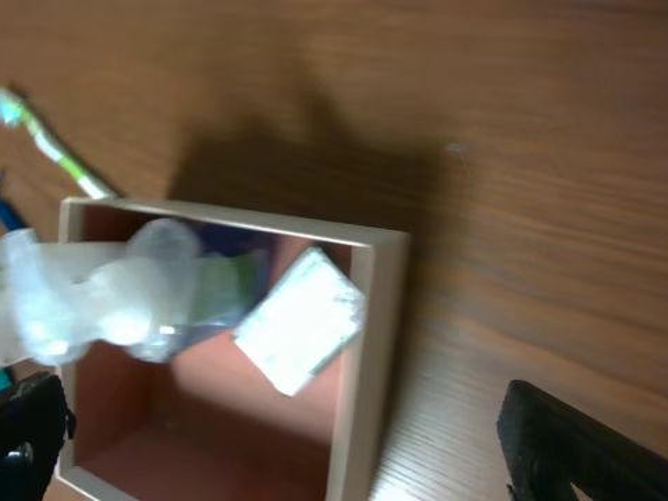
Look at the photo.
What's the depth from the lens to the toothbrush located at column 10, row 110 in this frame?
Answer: Roughly 40.9 cm from the viewpoint.
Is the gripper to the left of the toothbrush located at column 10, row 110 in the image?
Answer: nope
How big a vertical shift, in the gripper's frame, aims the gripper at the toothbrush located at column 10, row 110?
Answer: Move 1.6 cm up.
